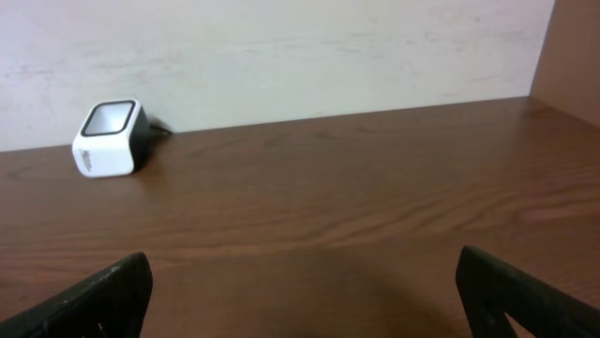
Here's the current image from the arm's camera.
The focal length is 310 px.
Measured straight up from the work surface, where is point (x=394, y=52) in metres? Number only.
0.11
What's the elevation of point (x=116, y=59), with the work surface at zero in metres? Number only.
0.15
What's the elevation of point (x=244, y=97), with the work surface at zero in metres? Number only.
0.06
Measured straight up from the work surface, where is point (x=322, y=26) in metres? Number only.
0.17
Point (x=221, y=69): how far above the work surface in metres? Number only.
0.11
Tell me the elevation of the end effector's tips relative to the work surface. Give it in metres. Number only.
0.16
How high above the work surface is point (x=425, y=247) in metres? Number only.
0.00
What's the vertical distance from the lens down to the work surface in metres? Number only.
0.24
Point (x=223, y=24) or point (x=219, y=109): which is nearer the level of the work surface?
point (x=219, y=109)
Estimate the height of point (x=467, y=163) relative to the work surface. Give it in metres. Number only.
0.00
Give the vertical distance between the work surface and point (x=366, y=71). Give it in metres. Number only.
0.08
